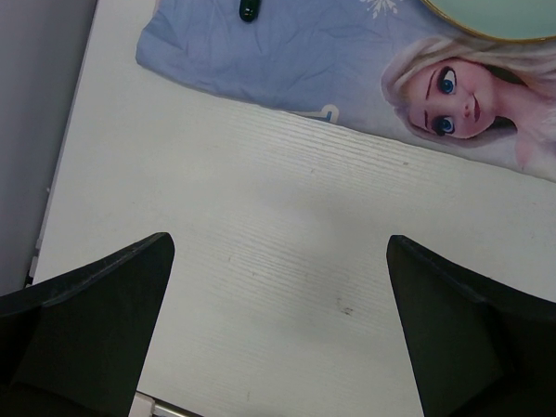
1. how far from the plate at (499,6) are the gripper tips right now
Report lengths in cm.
25.5
